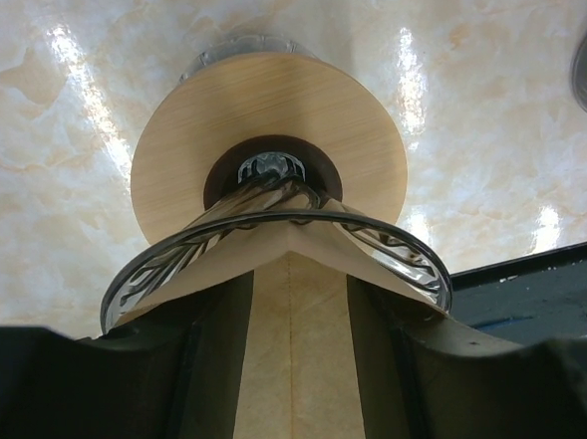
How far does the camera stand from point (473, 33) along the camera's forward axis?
24.4 centimetres

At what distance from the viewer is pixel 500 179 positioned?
308mm

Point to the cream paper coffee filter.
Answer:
(295, 355)

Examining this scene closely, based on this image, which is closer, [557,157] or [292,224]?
[292,224]

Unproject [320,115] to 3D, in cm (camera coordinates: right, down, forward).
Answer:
(1.1, -4.1, 15.3)

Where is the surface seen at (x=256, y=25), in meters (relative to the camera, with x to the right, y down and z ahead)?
(-0.022, -0.115, 0.228)

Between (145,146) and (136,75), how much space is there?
109mm

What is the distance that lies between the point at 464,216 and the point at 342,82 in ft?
0.73

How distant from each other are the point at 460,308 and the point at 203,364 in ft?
1.18

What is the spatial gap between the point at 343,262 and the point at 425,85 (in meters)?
0.21

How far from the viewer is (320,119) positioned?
15.4 cm

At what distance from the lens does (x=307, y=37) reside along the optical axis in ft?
0.77

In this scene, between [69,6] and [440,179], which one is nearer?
[69,6]

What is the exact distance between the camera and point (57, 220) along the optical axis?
284mm

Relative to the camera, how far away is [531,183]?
31.3cm

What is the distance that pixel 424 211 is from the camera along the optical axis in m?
0.32

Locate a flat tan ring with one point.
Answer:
(271,112)

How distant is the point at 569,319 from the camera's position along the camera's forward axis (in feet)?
1.33

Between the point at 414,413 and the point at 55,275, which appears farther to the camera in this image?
the point at 55,275
